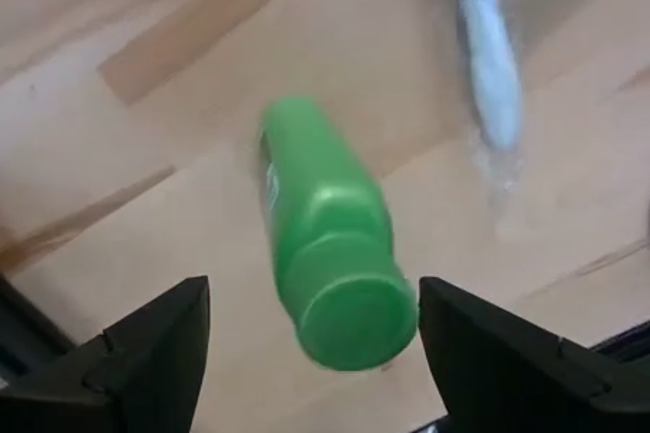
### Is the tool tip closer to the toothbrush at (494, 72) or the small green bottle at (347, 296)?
small green bottle

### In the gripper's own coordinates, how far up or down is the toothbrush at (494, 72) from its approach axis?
up by 4.8 cm

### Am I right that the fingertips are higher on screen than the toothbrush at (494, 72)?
no

